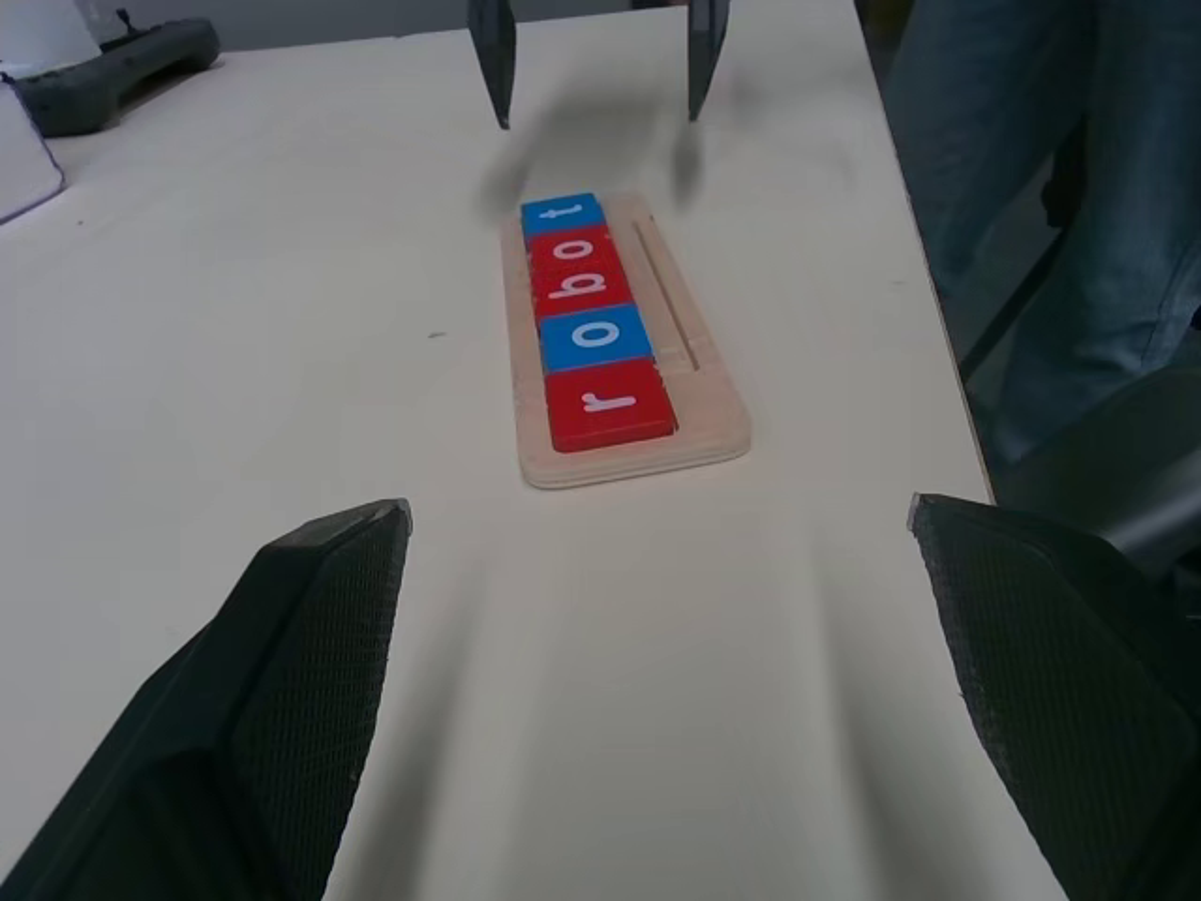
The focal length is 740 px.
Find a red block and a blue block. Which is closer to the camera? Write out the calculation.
Red block: at (610, 404), depth ≈ 20.6 cm
Blue block: at (603, 336), depth ≈ 22.9 cm
Comparison: 20.6 < 22.9
Closer to the camera: red block
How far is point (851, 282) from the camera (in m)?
0.253
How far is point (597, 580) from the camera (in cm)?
17.3
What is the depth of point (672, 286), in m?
0.258
